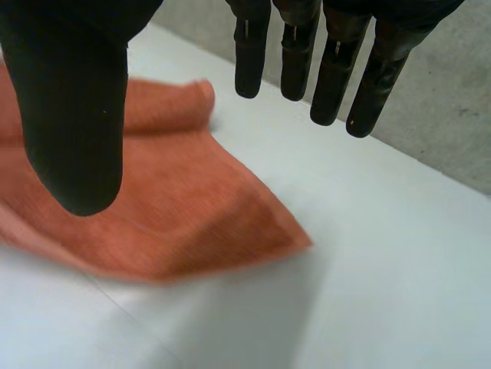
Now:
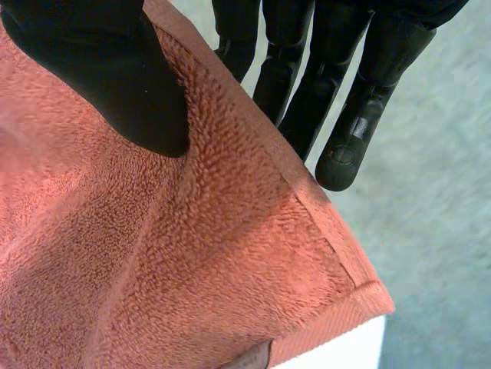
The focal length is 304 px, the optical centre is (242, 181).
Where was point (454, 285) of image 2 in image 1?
out of view
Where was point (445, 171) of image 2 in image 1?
out of view
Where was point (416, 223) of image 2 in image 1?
out of view
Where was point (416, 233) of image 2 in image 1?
out of view
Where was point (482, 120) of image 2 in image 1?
out of view
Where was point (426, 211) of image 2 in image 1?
out of view
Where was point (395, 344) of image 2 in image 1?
out of view
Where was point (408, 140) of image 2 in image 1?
out of view
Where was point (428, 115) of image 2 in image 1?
out of view
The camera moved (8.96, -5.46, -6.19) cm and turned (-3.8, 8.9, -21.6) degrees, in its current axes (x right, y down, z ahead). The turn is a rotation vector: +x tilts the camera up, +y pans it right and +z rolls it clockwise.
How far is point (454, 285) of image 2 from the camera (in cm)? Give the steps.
Same point in image 1: out of view, so can't triangulate
Depth by eye ≈ 56.2 cm
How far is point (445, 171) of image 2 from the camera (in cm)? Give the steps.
Same point in image 1: out of view, so can't triangulate
Depth by eye ≈ 52.6 cm
